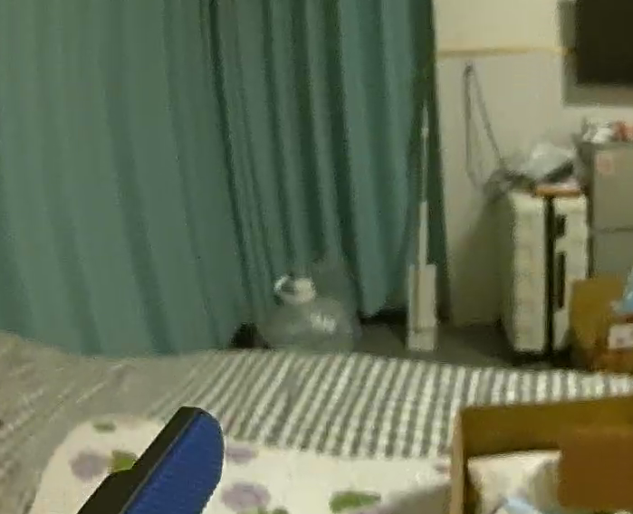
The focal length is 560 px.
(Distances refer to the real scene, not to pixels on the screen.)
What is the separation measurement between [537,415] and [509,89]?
1.884 metres

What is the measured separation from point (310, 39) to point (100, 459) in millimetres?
2014

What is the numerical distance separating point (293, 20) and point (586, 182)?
1.361 meters

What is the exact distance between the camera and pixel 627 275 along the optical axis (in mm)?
1755

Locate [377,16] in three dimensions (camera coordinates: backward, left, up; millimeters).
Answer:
(-2128, -212, 979)

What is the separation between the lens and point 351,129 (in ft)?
7.360

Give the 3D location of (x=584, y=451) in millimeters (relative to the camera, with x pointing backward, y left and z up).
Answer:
(-377, -201, -153)

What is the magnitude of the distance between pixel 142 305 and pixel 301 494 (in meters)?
1.352

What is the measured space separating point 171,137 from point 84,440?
1.577 metres

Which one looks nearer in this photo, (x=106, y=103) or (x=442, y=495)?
(x=442, y=495)

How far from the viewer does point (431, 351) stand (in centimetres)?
218.1

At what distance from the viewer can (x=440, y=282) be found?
7.652 feet

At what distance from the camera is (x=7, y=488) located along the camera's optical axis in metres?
0.553

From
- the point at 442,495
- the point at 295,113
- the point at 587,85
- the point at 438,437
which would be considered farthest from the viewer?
the point at 295,113

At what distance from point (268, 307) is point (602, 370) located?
1.100 meters

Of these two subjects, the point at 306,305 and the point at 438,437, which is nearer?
the point at 438,437

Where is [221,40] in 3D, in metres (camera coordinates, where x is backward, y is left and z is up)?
(-2.221, 0.434, 0.898)

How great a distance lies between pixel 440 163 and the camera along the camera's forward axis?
2.208 meters

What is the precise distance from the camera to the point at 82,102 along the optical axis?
56.82 inches

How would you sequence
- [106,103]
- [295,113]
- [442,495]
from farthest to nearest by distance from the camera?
[295,113]
[106,103]
[442,495]

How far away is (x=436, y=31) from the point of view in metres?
2.073

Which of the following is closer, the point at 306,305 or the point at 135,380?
the point at 135,380

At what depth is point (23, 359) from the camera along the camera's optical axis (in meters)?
0.885
